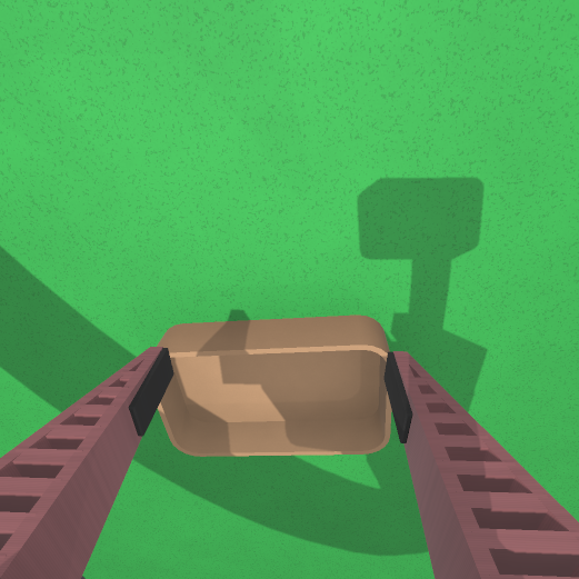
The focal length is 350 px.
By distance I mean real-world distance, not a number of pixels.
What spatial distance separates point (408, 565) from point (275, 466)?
6.37 inches

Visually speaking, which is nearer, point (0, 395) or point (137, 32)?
point (137, 32)

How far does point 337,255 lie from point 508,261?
0.251ft

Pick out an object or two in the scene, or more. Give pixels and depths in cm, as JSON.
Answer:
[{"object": "tray", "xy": [278, 387], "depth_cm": 19.9}]

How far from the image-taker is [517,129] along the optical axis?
132 mm

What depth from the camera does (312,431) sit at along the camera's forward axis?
203mm

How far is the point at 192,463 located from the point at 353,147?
0.223 meters

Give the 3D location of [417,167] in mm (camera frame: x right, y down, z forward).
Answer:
(51, -49, 141)

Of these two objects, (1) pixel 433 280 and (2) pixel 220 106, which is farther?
(1) pixel 433 280

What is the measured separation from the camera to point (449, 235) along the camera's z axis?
15.3cm

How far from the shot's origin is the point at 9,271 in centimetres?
17.9

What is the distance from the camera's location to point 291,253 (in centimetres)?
16.3

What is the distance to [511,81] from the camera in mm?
125

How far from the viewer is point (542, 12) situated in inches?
4.56

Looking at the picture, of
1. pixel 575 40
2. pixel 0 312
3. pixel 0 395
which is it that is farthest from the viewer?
pixel 0 395

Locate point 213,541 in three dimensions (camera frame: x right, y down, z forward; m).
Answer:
(-0.062, 0.208, 0.290)

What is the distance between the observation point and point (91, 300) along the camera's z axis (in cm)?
18.4

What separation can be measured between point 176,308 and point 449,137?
145 millimetres
